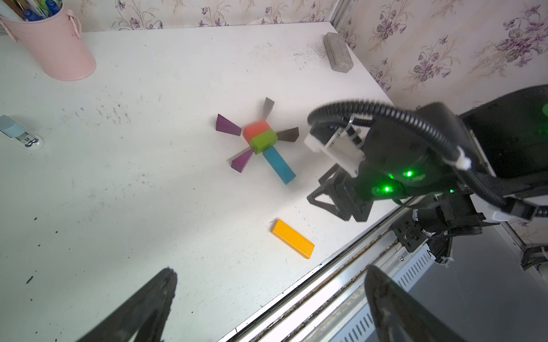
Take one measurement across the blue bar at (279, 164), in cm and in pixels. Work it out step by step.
Physical size ≈ 9.1 cm
Endpoints: (267, 149), (291, 180)
Size in the image = √((291 − 267)² + (180 − 149)²) = 39 px
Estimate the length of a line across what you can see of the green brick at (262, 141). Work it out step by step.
Physical size ≈ 6.6 cm
Endpoints: (252, 147), (276, 134)
Size in the image = √((276 − 252)² + (147 − 134)²) = 27 px
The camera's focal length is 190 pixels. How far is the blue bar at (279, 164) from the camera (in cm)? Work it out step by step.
Distance from the camera = focal length × physical size / size in the image = 190 × 9.1 / 39 = 44.3 cm
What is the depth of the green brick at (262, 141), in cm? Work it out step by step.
Distance from the camera = focal length × physical size / size in the image = 190 × 6.6 / 27 = 46.4 cm
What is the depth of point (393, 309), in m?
0.074
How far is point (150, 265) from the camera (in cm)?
32.1
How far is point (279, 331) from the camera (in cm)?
33.5
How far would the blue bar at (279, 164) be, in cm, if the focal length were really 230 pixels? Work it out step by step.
Distance from the camera = focal length × physical size / size in the image = 230 × 9.1 / 39 = 53.7 cm
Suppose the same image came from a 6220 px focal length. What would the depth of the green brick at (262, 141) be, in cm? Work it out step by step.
Distance from the camera = focal length × physical size / size in the image = 6220 × 6.6 / 27 = 1520.4 cm
